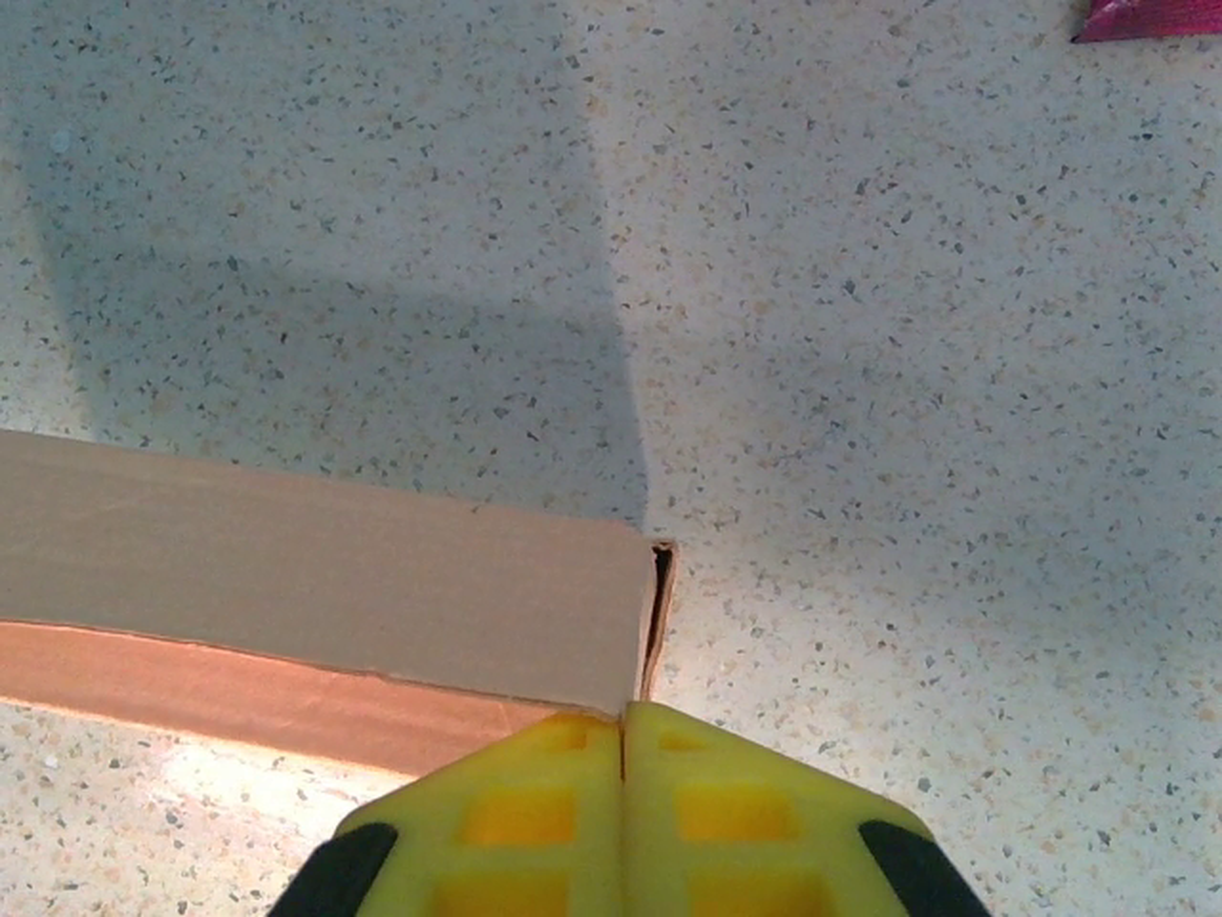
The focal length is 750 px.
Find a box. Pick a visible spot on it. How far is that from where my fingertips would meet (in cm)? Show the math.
Where the fingertips would meet: pixel (624, 744), depth ≈ 9.3 cm
Box: pixel (388, 629), depth ≈ 9.7 cm
Forward = object depth - fingertip depth = 9.7 - 9.3 = 0.4 cm
Right of the fingertips ≈ -3.1 cm
Down from the fingertips ≈ -1.3 cm
Total distance = √(forward² + right² + down²) = √(0.4² + (-3.1)² + (-1.3)²) = 3.4 cm
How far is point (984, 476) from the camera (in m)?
0.22
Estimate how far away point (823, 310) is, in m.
0.22
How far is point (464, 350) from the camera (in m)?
0.23
